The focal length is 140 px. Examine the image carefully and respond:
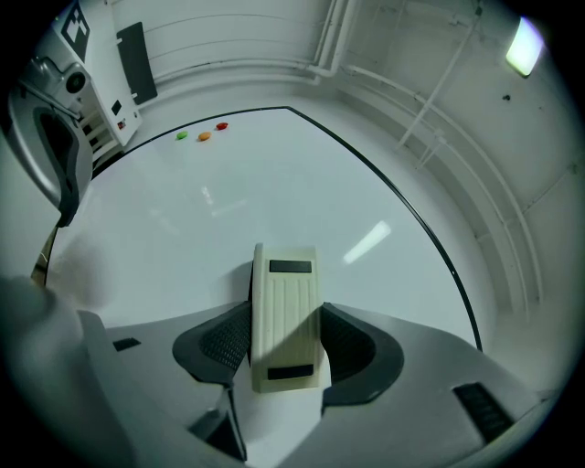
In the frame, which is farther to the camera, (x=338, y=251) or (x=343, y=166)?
(x=343, y=166)

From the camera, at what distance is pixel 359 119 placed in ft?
4.246

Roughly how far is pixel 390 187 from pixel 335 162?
0.115m

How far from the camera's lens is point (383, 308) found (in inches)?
4.69

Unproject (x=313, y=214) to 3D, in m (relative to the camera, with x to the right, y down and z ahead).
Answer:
(0.029, -0.023, 0.166)

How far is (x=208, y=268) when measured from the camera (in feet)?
0.400

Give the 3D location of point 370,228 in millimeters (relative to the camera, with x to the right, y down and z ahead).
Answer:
(105, -7, 167)

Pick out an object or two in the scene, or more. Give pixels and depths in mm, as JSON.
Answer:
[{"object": "eraser", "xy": [285, 314], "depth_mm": 81}, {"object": "board", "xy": [273, 201], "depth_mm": 169}]

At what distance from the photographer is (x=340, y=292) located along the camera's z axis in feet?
0.411

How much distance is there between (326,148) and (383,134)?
5.489 feet

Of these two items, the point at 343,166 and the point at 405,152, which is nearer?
the point at 343,166

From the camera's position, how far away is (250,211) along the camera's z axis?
0.158 m

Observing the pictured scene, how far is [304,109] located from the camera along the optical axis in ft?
3.675

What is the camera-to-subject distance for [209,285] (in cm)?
11.4

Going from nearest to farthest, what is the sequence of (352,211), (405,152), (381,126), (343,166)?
(352,211) < (343,166) < (405,152) < (381,126)

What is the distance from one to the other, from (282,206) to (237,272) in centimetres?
9.3

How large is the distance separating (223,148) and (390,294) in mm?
343

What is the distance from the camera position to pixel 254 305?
0.081 meters
